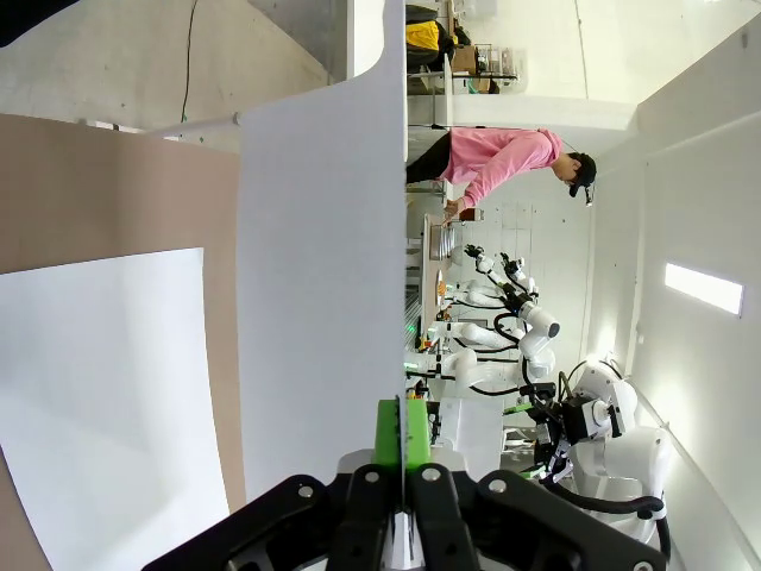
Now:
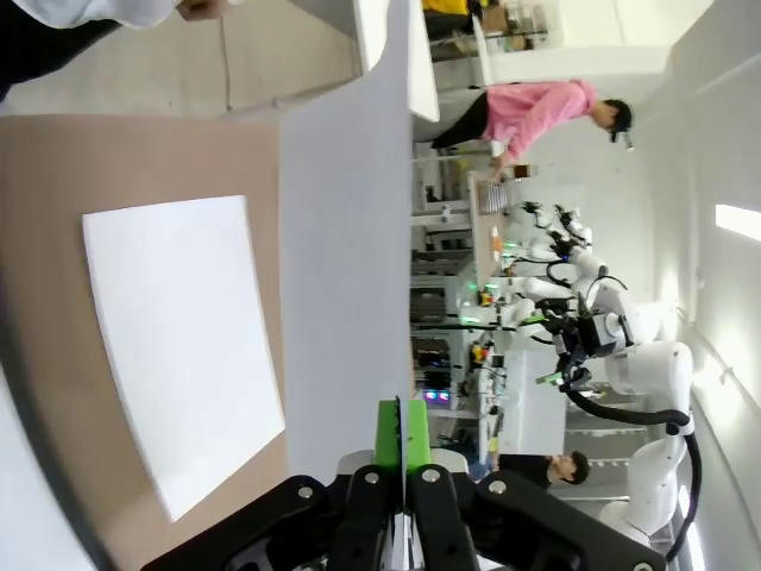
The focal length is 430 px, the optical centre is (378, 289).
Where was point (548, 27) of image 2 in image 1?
[514, 73]
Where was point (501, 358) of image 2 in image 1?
[435, 405]
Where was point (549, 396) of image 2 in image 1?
[484, 446]
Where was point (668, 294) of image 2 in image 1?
[604, 346]
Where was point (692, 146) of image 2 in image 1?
[645, 205]
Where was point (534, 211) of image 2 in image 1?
[477, 255]
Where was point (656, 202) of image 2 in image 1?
[600, 256]
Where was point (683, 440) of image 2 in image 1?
[653, 523]
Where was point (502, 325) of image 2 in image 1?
[441, 373]
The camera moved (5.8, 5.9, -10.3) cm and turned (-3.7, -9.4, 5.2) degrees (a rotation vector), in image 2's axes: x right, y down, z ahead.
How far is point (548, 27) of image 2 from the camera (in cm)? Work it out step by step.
In image 1: (514, 73)
Lens distortion: too large to triangulate
Depth by eye ≈ 387.6 cm
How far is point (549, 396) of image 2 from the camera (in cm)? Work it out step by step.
In image 1: (484, 446)
Lens distortion: too large to triangulate
Depth by eye ≈ 227.2 cm
